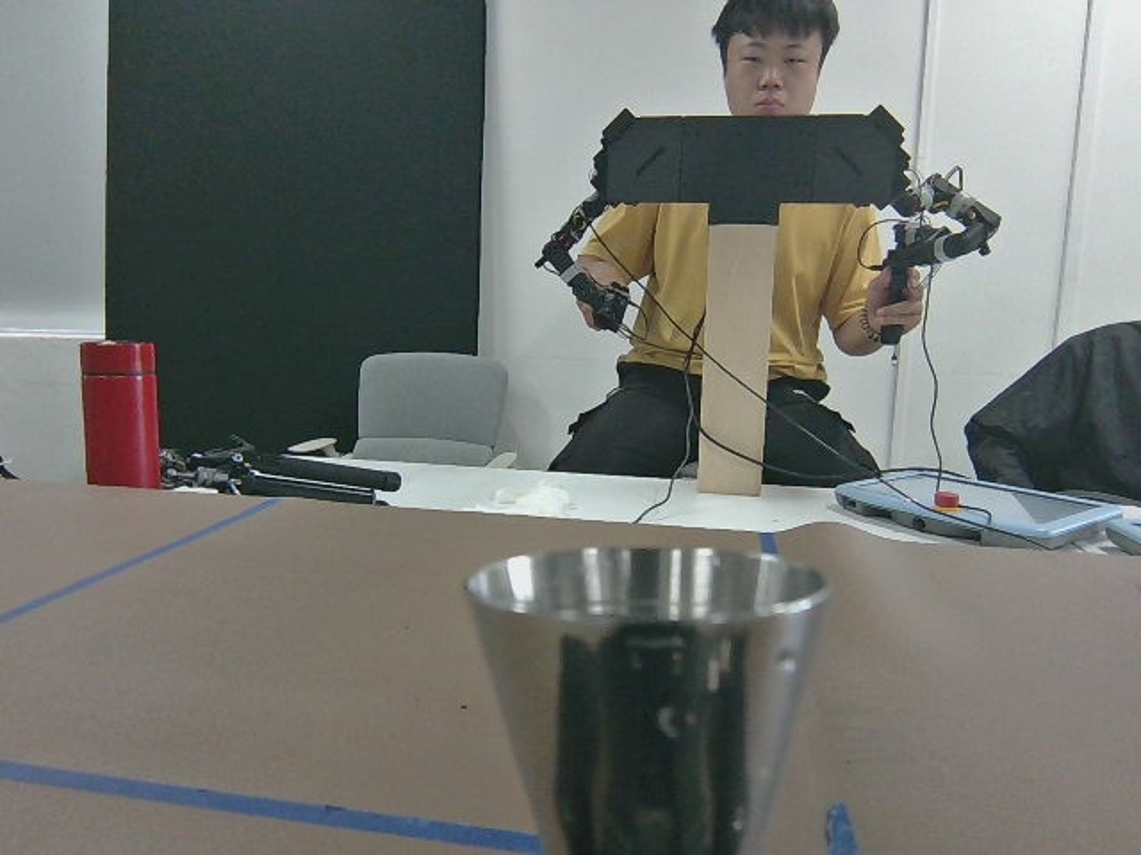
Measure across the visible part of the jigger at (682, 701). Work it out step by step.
Real size ≈ 7.2 cm
Edge pixels: (500, 701), (796, 701)
Apparent size = 796 − 500 = 296 px
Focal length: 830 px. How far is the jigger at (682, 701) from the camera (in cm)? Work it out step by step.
Depth = focal length × real size ÷ apparent size = 830 × 7.2 ÷ 296 = 20.2 cm
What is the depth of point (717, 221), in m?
1.19
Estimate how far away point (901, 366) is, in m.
2.41
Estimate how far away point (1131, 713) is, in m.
0.36
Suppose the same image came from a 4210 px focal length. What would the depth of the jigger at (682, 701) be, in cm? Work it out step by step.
Depth = focal length × real size ÷ apparent size = 4210 × 7.2 ÷ 296 = 102.4 cm
